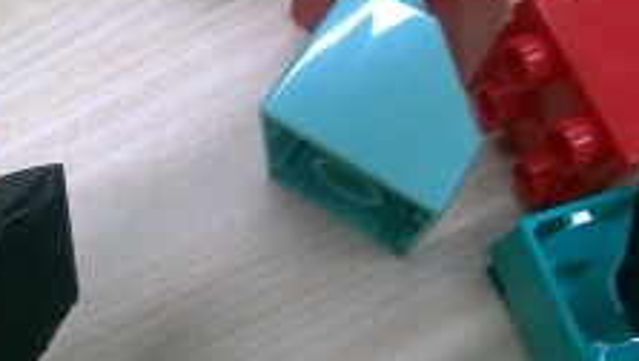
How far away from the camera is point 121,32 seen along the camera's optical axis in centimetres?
13.5

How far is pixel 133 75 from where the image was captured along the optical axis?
0.433 feet

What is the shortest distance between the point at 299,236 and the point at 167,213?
0.03 metres

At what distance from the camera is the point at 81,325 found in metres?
0.12

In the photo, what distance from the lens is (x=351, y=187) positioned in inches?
4.32

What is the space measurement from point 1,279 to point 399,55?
0.212 feet

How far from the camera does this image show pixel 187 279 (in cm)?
11.8

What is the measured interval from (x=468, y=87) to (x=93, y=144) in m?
0.08

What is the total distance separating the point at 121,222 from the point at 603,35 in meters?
0.09

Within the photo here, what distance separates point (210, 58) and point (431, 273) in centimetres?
6.4

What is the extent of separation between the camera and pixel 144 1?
13.8 cm

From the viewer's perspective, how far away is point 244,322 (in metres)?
0.12

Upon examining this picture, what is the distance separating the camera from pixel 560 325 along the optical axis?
0.329ft

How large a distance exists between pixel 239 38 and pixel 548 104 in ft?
0.21

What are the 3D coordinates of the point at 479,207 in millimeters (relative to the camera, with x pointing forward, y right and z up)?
(124, 31, -5)

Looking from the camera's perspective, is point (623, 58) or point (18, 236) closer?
point (18, 236)

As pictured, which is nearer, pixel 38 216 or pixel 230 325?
pixel 38 216

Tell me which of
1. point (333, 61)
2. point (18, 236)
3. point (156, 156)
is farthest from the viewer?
point (156, 156)

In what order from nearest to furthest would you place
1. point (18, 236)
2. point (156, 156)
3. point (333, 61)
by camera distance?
point (18, 236)
point (333, 61)
point (156, 156)

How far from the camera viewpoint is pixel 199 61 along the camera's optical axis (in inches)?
5.24

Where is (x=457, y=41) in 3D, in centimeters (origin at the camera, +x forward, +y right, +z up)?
(12.7, 2.8, 2.8)

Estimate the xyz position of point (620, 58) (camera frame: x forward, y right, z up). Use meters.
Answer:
(0.099, 0.047, 0.019)

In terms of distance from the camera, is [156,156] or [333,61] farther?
[156,156]
